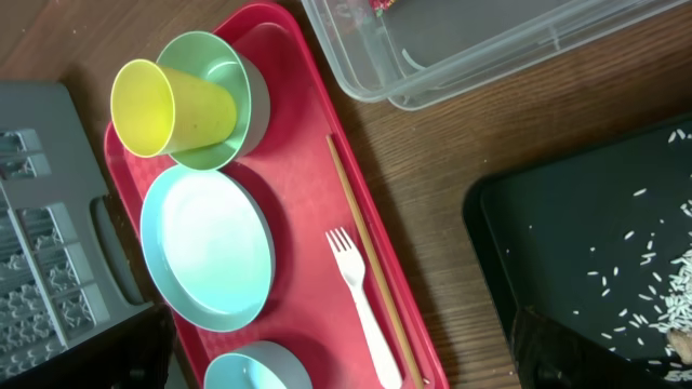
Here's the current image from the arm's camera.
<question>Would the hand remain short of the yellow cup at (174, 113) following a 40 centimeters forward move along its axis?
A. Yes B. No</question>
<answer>B</answer>
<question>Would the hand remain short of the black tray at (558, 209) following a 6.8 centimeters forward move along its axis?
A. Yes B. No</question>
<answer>A</answer>
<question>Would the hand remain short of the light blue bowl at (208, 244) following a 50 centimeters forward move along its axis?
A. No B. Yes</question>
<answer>A</answer>
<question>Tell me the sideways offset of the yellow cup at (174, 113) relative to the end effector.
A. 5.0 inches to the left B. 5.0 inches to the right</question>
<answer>A</answer>
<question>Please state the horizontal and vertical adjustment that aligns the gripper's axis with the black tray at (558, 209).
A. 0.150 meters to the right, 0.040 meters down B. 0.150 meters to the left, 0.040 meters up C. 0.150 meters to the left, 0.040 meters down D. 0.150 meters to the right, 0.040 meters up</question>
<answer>A</answer>
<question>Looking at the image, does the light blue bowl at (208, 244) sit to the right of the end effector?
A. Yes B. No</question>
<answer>B</answer>
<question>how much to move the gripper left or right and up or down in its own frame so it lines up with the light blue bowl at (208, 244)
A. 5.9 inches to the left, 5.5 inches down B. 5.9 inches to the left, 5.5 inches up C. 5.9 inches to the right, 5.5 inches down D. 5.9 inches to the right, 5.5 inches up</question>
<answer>A</answer>
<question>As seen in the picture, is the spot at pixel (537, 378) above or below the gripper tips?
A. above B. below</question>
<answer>B</answer>
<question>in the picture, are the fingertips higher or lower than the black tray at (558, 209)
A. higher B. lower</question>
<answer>B</answer>
